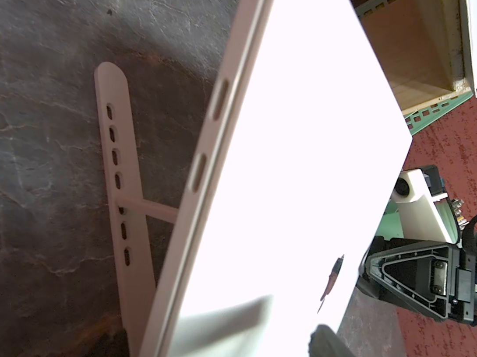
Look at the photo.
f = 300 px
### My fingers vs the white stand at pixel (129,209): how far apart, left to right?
Left: 2.0 in

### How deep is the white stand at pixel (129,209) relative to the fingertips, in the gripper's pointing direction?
3.2 in

